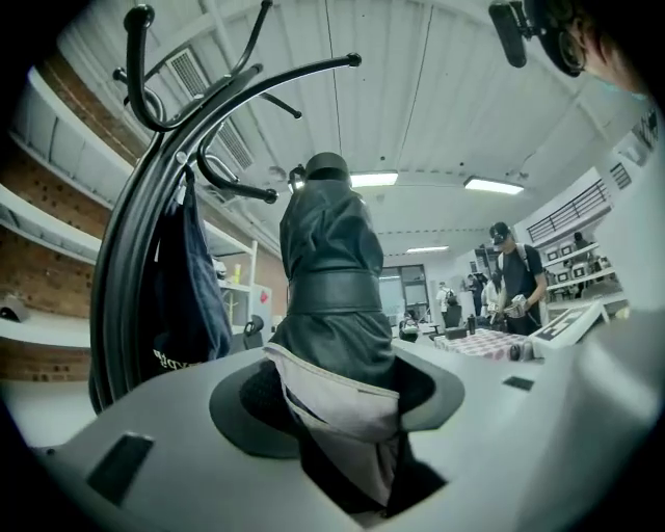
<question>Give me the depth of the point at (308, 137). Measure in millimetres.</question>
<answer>About 1379mm.</answer>
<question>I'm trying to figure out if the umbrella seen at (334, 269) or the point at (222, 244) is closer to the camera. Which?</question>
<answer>The umbrella seen at (334, 269).</answer>
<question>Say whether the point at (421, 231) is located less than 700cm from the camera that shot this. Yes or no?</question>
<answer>Yes.</answer>
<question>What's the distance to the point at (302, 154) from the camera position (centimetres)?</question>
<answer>About 157.4cm.</answer>
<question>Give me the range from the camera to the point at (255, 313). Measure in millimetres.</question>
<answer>About 1647mm.</answer>
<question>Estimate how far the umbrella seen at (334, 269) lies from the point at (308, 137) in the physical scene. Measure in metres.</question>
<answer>About 1.883m.</answer>
